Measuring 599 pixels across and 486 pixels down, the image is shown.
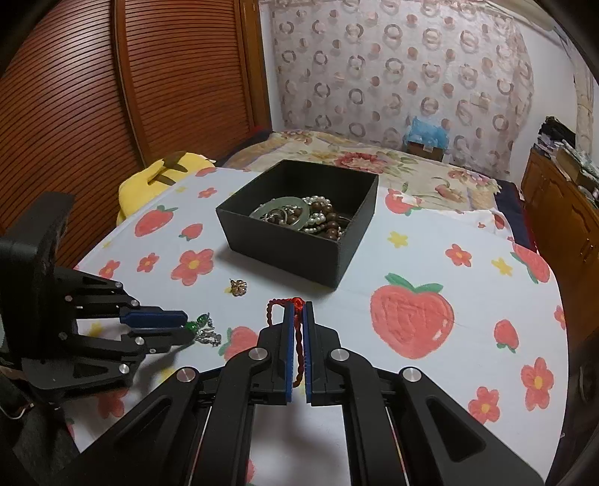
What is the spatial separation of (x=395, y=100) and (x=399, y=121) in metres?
0.195

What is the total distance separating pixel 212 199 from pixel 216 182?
0.203 ft

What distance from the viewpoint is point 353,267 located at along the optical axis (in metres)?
0.221

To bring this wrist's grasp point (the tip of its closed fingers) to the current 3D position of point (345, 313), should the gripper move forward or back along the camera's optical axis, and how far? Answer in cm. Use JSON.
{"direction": "forward", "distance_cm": 5.7}

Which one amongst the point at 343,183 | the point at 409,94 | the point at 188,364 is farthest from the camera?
the point at 409,94

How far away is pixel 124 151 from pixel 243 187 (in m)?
0.826

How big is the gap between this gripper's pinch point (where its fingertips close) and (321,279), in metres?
0.078

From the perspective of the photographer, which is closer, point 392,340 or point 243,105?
point 392,340

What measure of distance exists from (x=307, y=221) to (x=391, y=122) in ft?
6.363

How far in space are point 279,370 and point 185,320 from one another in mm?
141

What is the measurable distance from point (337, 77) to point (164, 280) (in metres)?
2.091

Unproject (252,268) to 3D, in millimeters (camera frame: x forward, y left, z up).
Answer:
(232, 46, -17)

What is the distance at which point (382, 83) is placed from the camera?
142.8 cm

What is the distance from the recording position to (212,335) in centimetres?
18.0

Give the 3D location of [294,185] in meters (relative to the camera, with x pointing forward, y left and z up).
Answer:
(0.300, 0.006, 0.090)

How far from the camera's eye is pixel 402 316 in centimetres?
17.6

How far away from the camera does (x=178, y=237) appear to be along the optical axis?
0.932ft

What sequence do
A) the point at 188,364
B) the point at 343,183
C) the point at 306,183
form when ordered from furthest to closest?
the point at 306,183 → the point at 343,183 → the point at 188,364

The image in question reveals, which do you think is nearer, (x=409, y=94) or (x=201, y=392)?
(x=201, y=392)

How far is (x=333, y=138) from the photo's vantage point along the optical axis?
1281 mm

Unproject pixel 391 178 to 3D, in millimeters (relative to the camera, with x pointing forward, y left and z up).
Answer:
(948, -420, 337)

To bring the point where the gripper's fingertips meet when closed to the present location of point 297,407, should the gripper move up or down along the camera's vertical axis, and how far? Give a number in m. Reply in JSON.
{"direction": "down", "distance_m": 0.071}

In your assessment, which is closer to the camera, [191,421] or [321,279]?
[191,421]

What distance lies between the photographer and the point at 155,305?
0.206m

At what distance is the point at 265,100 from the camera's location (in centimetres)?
187.3

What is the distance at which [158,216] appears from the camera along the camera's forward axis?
33.4 centimetres

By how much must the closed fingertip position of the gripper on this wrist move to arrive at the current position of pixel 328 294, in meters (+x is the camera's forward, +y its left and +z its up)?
(0.072, -0.025, -0.001)
